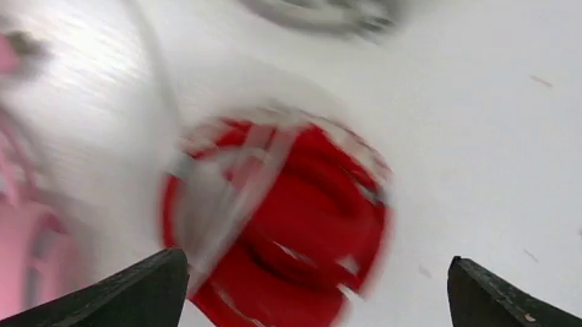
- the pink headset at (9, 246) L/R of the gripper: left
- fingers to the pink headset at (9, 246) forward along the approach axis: 1.5 in
